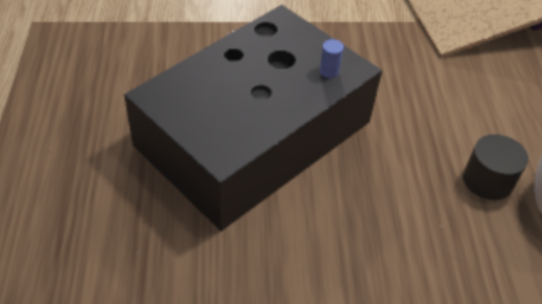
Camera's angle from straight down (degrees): 40°
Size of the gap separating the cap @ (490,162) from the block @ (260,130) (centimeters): 7 cm
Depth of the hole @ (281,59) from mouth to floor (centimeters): 1 cm
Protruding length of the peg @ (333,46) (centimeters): 2 cm
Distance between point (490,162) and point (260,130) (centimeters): 14 cm
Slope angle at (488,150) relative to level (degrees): 0°
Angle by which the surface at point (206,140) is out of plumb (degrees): 90°
